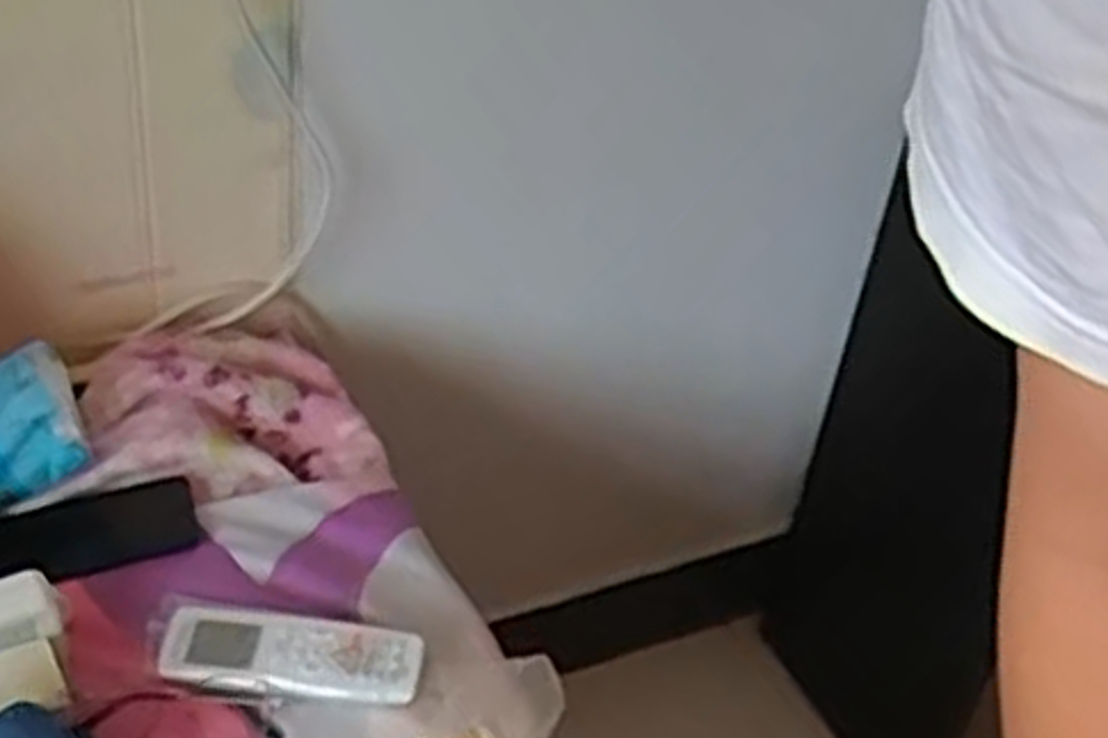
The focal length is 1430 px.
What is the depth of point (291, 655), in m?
0.861
